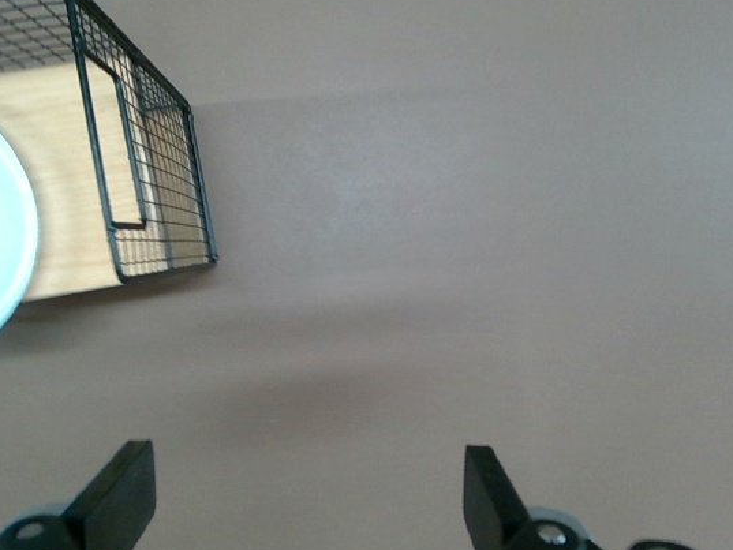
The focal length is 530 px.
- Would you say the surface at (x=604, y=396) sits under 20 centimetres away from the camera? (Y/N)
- N
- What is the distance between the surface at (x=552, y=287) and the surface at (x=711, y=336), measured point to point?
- 18.3 centimetres
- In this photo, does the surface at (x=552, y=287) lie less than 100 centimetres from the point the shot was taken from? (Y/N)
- Y
